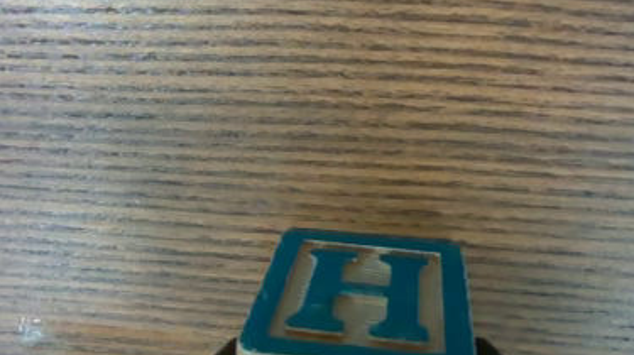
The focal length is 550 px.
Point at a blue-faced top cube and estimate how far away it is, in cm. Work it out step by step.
Position in the image: (362, 301)
Endpoints: (259, 292), (469, 312)
Size in pixels = √((469 − 259)² + (312 − 292)²) = 211 px
Actual size ≈ 2.9 cm
Distance = focal length × actual size / size in pixels = 550 × 2.9 / 211 = 7.6 cm
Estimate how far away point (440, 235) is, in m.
0.093
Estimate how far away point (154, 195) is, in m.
0.093
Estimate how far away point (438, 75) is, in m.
0.082
